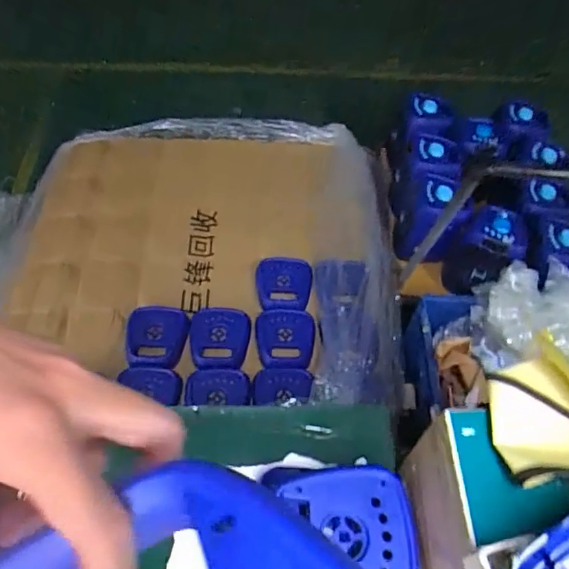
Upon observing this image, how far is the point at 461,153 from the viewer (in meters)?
1.69

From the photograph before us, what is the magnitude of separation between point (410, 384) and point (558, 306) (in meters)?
0.42

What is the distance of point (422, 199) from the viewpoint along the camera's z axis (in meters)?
1.71

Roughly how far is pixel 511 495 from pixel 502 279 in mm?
885

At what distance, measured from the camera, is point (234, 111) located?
214.1cm

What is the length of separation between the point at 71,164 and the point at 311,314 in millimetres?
1059

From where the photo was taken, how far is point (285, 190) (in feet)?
6.47

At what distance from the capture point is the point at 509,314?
1.26 metres

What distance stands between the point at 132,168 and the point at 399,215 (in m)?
1.01

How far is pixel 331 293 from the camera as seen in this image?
152.1cm

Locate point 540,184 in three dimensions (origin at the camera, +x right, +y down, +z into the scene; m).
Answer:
(0.836, -0.326, 1.652)

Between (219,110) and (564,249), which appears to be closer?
(564,249)

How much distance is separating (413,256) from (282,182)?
0.66 metres

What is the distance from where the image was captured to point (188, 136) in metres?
2.00

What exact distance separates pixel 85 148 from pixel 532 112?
5.354 feet

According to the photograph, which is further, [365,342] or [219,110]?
[219,110]

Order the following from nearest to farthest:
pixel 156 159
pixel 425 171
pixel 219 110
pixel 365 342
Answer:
pixel 365 342
pixel 425 171
pixel 156 159
pixel 219 110

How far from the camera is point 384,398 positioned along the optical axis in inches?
54.02

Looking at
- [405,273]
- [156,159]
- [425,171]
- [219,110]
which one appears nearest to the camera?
[405,273]

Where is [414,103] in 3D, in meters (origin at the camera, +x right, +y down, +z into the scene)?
(0.526, -0.732, 2.049)

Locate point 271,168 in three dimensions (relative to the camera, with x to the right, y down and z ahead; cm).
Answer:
(-5.3, -46.3, 201.5)

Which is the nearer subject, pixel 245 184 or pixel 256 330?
pixel 256 330

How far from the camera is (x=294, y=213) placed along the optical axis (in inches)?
76.05
